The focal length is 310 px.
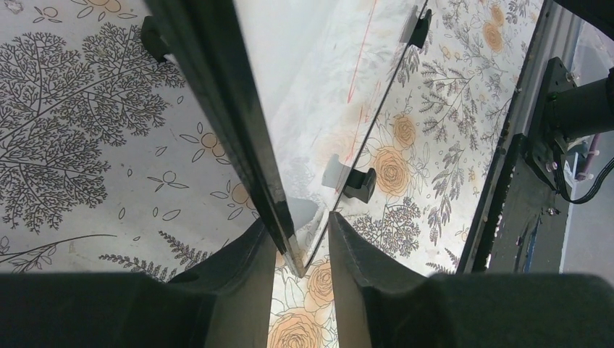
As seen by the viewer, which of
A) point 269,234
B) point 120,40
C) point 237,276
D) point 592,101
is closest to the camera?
point 237,276

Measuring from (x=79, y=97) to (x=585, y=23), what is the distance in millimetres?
745

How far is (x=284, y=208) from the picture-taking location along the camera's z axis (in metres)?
0.099

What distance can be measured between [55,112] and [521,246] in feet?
1.341

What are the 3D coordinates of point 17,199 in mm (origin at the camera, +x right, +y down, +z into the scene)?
(-130, 10, 137)

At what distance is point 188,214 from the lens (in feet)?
0.565

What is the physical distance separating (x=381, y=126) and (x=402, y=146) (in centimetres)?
2.7

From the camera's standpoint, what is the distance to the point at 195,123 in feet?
0.597

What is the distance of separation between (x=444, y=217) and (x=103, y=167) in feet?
0.855

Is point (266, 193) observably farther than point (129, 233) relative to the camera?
No

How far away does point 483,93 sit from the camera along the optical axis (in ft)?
1.134

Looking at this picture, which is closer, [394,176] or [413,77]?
[394,176]

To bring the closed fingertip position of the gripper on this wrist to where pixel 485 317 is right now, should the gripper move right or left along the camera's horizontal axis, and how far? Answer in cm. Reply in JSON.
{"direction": "right", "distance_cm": 2.0}

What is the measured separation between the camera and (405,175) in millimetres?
261

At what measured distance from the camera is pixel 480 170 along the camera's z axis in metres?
0.318

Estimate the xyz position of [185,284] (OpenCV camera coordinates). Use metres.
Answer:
(-0.026, 0.022, 0.065)

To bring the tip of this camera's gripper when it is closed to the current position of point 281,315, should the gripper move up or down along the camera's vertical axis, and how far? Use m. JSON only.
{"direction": "down", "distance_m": 0.065}

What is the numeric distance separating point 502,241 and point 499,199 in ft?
0.140

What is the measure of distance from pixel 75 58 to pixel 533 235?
0.433m

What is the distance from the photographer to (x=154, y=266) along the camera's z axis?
160mm

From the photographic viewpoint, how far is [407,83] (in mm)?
283

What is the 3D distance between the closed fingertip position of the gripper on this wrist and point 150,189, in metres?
0.084

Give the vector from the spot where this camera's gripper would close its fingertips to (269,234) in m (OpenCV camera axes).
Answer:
(-0.011, 0.001, -0.041)

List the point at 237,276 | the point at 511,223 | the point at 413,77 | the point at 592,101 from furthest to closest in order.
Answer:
the point at 592,101, the point at 511,223, the point at 413,77, the point at 237,276

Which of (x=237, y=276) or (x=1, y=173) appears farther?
(x=1, y=173)

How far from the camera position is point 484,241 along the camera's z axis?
11.96 inches

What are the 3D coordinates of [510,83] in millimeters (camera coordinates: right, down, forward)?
(249, -117, 381)
